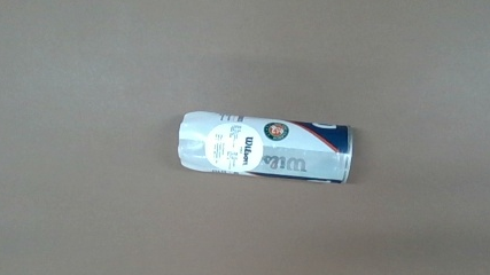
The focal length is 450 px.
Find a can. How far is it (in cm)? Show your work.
Position in the image: (219, 143)
Edges: (179, 139), (352, 156)
Span in pixels = √((352 − 179)² + (156 − 139)²) = 174 px
Physical span ≈ 20.8 cm
Depth = focal length × physical span ÷ span in pixels = 450 × 20.8 ÷ 174 = 53.8 cm
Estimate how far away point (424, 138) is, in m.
0.604
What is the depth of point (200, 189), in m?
0.616
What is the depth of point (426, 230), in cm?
62.7
